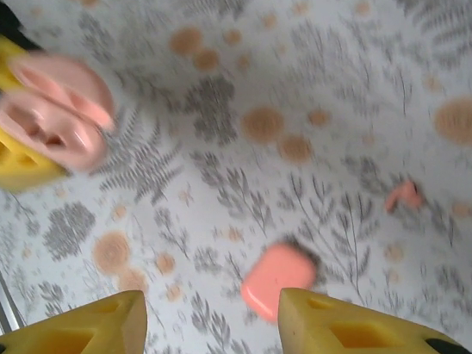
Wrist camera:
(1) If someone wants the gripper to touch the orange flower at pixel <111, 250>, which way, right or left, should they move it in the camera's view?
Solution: Left.
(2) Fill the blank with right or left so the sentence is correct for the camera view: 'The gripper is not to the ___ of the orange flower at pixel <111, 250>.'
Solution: Left.
